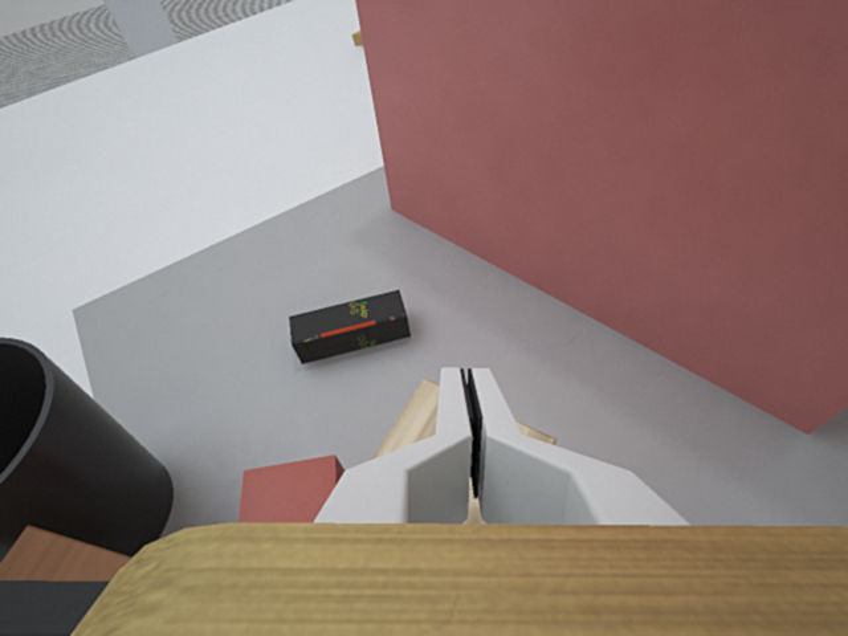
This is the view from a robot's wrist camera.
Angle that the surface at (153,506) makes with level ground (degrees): 85 degrees
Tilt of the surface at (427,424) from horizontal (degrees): 0 degrees
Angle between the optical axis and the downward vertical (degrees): 38 degrees
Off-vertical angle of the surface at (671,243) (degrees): 0 degrees
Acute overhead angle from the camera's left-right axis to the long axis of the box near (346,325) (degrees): 14 degrees
